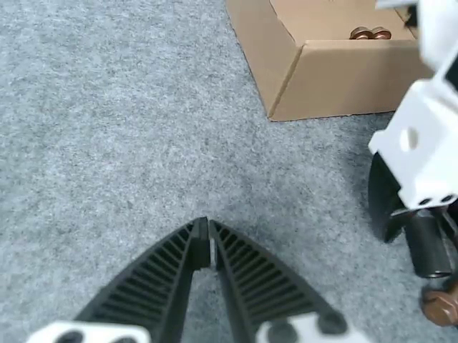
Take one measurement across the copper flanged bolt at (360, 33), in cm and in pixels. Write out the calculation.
True size ≈ 1.7 cm
Edges: (351, 33), (371, 33)
Size in pixels = 371 - 351 = 20 px
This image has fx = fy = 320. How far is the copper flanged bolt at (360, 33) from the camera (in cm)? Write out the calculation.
Depth = focal length * true size / size in pixels = 320 * 1.7 / 20 = 27.2 cm
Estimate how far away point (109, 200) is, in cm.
18.4
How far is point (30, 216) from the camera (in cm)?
17.2
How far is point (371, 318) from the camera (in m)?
0.181
